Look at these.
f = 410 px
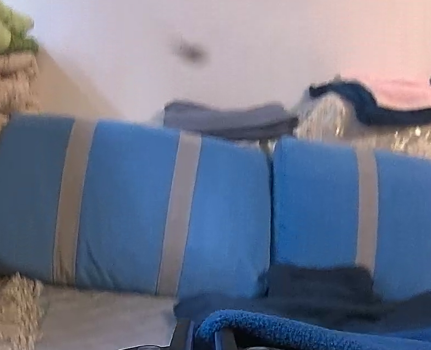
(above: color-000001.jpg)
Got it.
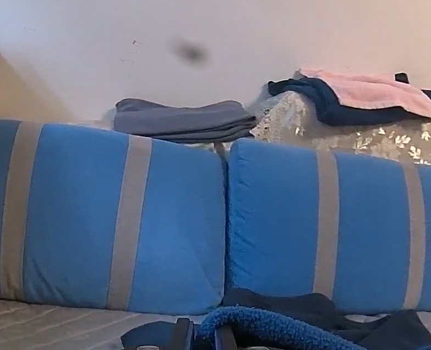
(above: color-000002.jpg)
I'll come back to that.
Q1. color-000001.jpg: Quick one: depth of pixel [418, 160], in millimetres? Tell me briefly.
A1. Around 762 millimetres.

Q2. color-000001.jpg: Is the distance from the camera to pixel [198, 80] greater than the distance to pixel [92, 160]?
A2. yes

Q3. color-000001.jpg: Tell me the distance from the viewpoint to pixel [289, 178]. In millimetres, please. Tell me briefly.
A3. Close to 746 millimetres.

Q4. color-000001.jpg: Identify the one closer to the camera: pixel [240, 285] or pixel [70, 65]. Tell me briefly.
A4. Pixel [240, 285], I think.

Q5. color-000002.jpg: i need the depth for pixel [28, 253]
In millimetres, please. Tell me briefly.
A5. I'd estimate 603 millimetres.

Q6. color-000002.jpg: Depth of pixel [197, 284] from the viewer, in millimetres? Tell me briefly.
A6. Looks like 668 millimetres.

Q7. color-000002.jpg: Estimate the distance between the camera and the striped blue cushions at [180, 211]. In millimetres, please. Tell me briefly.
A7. It's about 688 millimetres away.

